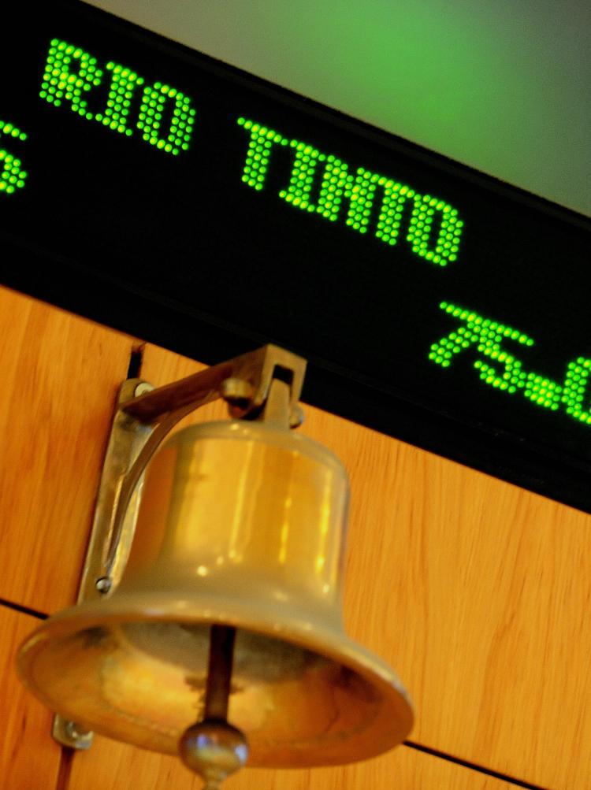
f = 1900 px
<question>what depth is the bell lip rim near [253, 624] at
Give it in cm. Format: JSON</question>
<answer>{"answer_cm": 102.6}</answer>
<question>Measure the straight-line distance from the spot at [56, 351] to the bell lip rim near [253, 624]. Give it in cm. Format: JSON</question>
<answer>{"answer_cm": 53.1}</answer>
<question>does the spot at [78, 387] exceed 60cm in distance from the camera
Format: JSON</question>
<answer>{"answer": true}</answer>
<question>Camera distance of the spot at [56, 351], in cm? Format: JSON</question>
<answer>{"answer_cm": 150.4}</answer>
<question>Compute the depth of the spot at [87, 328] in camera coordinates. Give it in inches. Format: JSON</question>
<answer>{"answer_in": 60.1}</answer>
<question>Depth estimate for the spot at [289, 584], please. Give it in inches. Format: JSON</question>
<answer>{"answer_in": 42.8}</answer>
